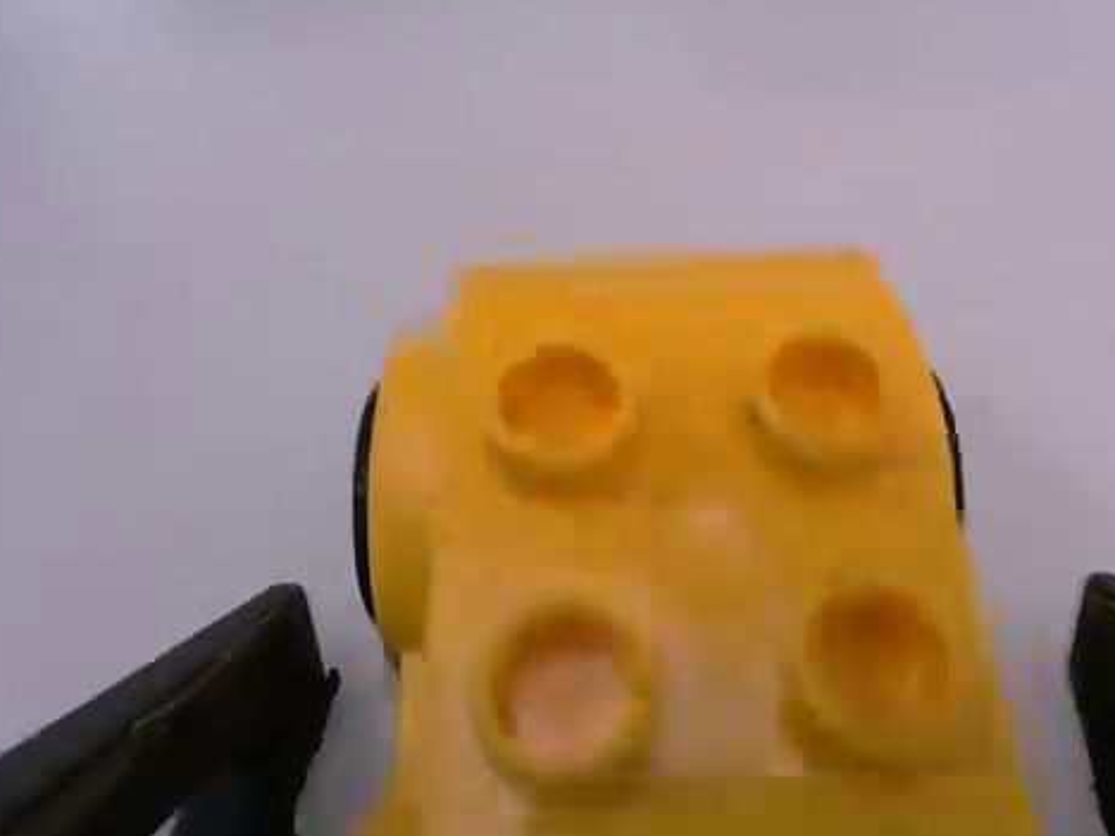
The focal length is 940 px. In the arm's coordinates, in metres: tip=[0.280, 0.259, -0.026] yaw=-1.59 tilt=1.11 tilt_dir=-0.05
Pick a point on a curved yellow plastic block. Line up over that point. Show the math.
Curved yellow plastic block: at (765, 518)
Spot straight below the gripper: (698, 634)
Offset right in the picture ≈ 0.004 m
Offset up in the picture ≈ 0.002 m
Picture right, in the arm's axes = (cos(yaw), sin(yaw)) = (cos(-1.59), sin(-1.59)) = (-0.019, -1.000)
Picture up, in the arm's axes = (-sin(yaw), cos(yaw)) = (1.000, -0.019)
Move = offset right × picture right + offset up × picture up = 0.004 × (-0.019, -1.000) + 0.002 × (1.000, -0.019) = (0.002, -0.004) m
Target = tip + move = (0.280, 0.259) + (0.002, -0.004) = (0.282, 0.255) m
Length of the move = √(0.002² + (-0.004)²) = 0.004 m
Lined up already (within 0.02 m)? 0.004 < 0.02, so yes
